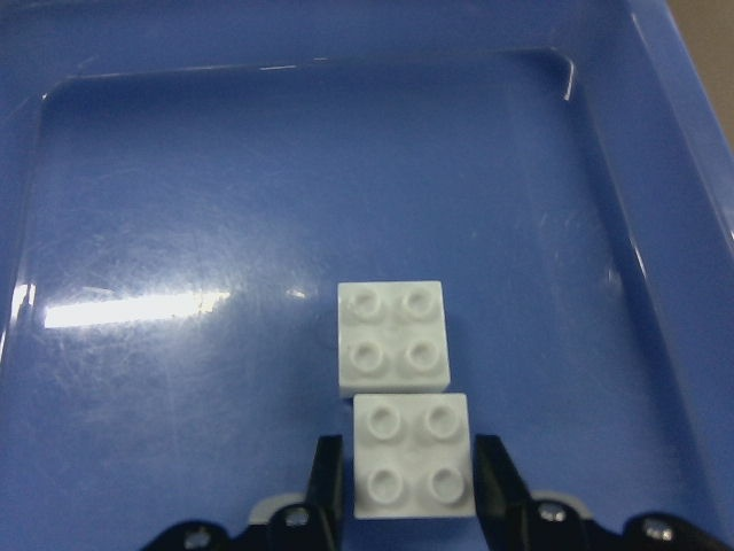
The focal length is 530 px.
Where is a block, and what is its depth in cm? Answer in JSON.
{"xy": [411, 436], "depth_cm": 14.5}
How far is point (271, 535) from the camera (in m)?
0.107
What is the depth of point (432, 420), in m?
0.147
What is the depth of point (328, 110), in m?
0.213
